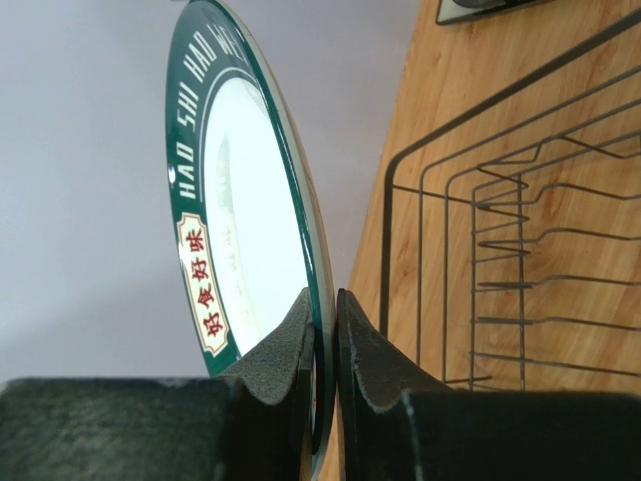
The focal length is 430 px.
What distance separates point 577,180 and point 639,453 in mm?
392

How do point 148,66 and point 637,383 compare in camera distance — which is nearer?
point 637,383

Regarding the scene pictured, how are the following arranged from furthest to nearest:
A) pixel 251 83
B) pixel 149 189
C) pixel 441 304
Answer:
1. pixel 149 189
2. pixel 441 304
3. pixel 251 83

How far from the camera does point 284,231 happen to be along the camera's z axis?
0.584 ft

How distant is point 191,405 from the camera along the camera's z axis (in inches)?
1.28

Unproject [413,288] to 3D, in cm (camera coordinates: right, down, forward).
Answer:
(12.2, 6.3, 56.5)

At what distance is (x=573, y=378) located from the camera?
0.343m

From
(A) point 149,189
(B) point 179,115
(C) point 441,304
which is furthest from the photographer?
(A) point 149,189

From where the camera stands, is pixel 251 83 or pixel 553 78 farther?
pixel 553 78

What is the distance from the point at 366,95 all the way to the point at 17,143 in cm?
46.3

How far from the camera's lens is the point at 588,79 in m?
0.364

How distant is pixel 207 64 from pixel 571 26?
36.4 cm

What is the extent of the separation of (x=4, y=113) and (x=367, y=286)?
521mm

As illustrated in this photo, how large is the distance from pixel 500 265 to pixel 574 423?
0.431 m

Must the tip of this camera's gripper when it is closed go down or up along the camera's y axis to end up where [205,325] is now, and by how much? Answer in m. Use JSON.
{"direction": "down", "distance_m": 0.029}

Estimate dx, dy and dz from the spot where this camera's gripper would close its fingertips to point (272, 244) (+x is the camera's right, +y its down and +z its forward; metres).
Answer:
(-0.024, -0.019, 0.040)

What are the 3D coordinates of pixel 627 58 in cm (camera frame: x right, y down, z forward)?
(24.3, -14.4, 33.5)

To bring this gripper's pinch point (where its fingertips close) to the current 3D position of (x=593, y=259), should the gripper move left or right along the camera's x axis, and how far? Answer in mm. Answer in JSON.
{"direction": "right", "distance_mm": 216}

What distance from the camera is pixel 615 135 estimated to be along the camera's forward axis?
335mm

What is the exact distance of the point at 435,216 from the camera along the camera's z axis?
0.541 metres

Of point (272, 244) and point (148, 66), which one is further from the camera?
point (148, 66)

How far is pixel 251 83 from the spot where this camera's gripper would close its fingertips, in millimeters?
83

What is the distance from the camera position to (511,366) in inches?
15.86

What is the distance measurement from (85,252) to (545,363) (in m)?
0.560

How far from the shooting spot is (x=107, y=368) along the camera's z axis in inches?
25.28

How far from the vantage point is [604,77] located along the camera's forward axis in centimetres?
35.0

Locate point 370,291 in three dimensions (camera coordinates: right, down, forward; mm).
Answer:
(77, 79, 671)
